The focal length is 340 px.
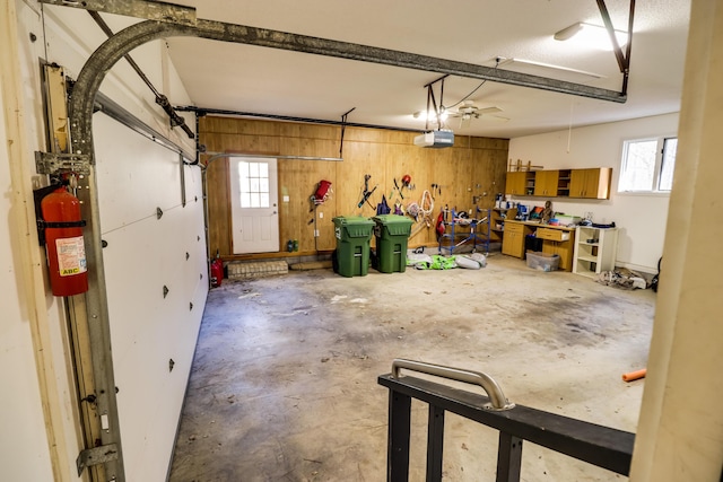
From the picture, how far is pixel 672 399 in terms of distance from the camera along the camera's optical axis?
39 centimetres

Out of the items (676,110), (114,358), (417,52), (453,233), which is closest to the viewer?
(114,358)

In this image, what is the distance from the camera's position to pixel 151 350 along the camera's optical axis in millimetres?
1823

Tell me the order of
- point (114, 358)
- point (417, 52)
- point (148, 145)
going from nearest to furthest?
1. point (114, 358)
2. point (148, 145)
3. point (417, 52)

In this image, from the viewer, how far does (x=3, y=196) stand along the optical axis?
32.7 inches

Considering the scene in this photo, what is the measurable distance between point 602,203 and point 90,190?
7.88 metres

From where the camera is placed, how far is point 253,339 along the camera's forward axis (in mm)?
3729

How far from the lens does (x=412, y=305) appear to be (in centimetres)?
484

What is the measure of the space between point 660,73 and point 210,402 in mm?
5374

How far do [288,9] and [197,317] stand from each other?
308cm

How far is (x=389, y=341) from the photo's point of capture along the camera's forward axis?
371 cm

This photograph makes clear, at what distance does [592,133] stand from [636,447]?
795 centimetres

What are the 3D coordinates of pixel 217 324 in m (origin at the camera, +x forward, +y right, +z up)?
(4.08, -1.71, -0.99)

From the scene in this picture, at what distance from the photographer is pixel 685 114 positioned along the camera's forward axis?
37 cm

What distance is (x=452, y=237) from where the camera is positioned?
7.84 meters

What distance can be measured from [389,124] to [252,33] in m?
5.69

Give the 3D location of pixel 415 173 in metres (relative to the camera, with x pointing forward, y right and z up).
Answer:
(7.87, 1.23, 1.55)

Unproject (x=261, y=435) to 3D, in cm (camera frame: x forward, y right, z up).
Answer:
(231, -67, -131)

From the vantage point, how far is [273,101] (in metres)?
5.00

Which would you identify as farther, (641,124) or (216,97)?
(641,124)

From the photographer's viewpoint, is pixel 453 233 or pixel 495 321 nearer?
pixel 495 321

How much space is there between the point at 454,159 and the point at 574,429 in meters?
8.10

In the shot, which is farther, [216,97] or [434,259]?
[434,259]
